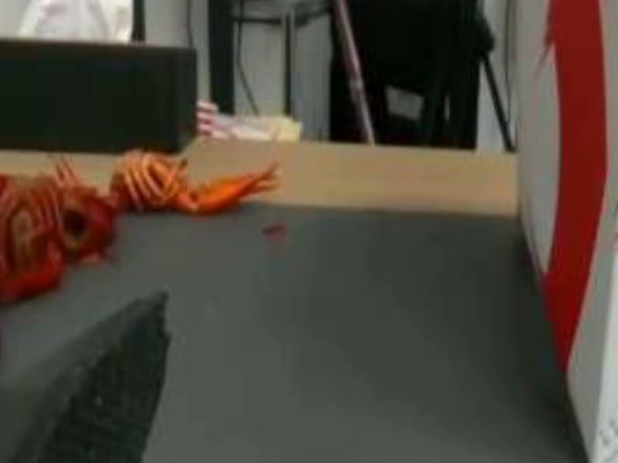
the spot at pixel (600, 56) z-depth (mm): 264
farther from lens, the spot at pixel (512, 231) or the spot at pixel (617, 52): spot at pixel (512, 231)
nearer the camera, the spot at pixel (66, 284) or the spot at pixel (571, 373): spot at pixel (571, 373)
viewer distance to the spot at pixel (358, 309) (mm): 412
